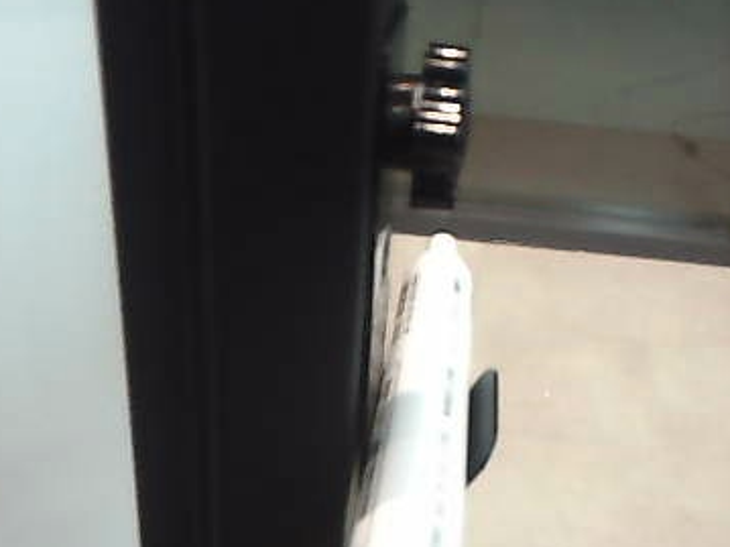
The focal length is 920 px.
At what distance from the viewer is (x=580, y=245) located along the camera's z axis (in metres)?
1.91

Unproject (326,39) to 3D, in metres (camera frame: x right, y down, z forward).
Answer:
(-0.004, -0.025, 0.100)

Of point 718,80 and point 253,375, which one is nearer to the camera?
point 253,375

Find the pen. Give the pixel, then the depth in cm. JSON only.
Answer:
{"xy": [409, 491], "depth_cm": 12.3}

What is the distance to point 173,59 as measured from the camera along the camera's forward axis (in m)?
0.11

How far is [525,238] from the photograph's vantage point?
1.92m

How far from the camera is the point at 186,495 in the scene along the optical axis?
150 millimetres

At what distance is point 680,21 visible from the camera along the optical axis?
5.498 feet

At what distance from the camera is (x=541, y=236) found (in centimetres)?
191.0

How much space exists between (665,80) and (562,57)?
0.672 feet

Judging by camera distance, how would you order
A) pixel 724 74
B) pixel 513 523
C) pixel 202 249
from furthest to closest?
pixel 724 74
pixel 513 523
pixel 202 249

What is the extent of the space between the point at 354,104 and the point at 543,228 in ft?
6.02

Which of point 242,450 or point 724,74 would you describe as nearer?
point 242,450

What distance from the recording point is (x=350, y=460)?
5.20 inches

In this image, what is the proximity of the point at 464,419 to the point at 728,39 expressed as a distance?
5.695 ft

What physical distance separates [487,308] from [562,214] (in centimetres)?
32.4

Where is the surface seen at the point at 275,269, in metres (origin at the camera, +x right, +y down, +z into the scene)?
(-0.011, -0.001, 0.116)

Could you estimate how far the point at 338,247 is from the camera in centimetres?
11.3
